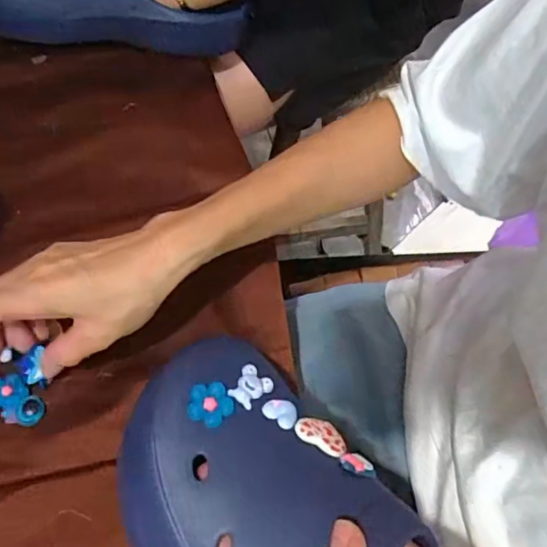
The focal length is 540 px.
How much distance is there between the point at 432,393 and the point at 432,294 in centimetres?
10.0

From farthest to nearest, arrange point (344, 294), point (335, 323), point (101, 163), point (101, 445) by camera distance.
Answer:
point (344, 294) → point (335, 323) → point (101, 163) → point (101, 445)

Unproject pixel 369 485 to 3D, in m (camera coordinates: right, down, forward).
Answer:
(0.047, 0.104, 0.276)

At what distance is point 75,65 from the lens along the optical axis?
524mm

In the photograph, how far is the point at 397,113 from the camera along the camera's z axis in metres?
0.376

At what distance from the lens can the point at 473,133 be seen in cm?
34.7

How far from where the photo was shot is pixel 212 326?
0.393m

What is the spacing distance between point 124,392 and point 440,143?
0.269 m

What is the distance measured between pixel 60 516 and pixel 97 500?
0.023 m

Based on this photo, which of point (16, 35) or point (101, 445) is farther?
point (16, 35)

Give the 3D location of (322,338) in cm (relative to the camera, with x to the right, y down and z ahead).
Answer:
(4.4, 5.8, 49.8)

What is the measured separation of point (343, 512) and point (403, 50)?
604 mm

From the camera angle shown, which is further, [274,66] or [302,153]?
[274,66]

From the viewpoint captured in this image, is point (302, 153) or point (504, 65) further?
point (302, 153)

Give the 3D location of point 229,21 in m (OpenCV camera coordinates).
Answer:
(-0.044, -0.252, 0.526)

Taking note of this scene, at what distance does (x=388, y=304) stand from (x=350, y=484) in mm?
259

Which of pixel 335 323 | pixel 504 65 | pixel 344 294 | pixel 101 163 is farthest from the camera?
pixel 344 294

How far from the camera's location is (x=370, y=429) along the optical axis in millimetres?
468

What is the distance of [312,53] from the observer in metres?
0.591

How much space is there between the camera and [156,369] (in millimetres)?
371

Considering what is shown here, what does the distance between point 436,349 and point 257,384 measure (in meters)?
0.206

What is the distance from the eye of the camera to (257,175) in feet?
1.141

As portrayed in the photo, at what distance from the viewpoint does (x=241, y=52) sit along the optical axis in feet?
1.856
